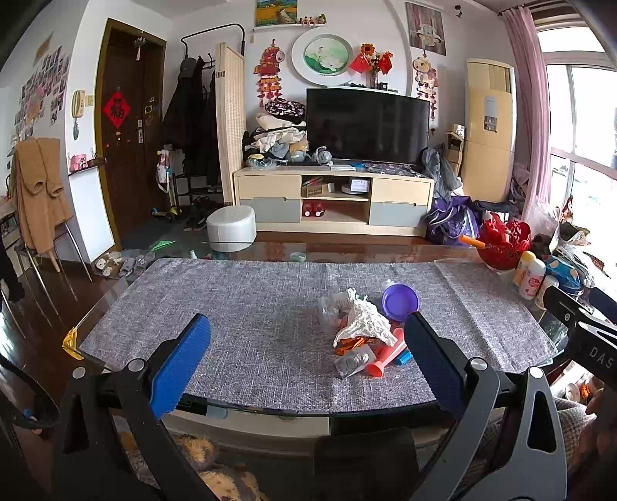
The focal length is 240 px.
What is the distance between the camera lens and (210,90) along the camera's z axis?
5.405 ft

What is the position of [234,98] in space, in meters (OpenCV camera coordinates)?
(-0.560, -1.121, 1.469)

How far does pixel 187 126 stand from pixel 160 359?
2.23 meters

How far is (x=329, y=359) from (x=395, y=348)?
4.10 inches

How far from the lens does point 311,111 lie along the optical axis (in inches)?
67.54

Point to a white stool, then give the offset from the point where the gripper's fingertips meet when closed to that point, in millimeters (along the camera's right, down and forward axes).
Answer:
(231,227), offset (-447, -151, 1194)

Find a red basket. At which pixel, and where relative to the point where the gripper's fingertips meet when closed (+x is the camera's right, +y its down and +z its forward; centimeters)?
(505, 247), offset (56.5, -3.7, 37.9)

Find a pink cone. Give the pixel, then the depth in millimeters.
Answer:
[388, 357], 317 millimeters

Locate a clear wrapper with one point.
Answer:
[353,362]

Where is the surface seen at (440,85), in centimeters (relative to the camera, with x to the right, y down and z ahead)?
(123.3, -151.9, 158.0)

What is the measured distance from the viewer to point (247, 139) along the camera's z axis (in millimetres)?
1775

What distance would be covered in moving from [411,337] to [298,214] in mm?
1648

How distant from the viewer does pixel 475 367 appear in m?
0.06

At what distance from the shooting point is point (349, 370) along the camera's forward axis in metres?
0.31

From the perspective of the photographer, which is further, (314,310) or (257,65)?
(257,65)

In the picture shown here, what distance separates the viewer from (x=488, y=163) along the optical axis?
146.0cm

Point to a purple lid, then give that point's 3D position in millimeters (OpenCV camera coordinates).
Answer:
(400, 303), at (181, 110, 440)

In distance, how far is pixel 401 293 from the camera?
44.9cm

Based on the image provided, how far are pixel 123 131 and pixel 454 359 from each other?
2564 millimetres

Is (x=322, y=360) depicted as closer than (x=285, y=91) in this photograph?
Yes

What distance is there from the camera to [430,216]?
1604mm

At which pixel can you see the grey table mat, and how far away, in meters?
[251,308], 0.455 meters

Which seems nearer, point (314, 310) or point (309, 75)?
point (314, 310)
